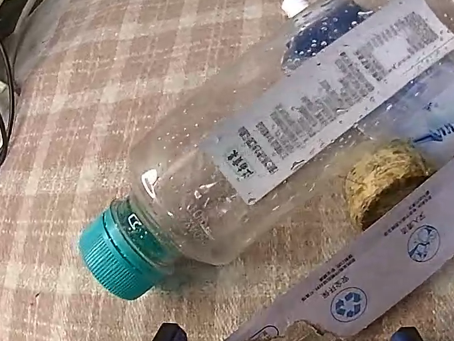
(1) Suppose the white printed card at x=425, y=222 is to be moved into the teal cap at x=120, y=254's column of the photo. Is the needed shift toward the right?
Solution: no
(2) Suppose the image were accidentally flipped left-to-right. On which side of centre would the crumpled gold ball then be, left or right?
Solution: left
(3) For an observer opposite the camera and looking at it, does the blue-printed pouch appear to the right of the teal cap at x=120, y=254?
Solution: no
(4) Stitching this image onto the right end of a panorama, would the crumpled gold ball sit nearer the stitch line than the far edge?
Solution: no
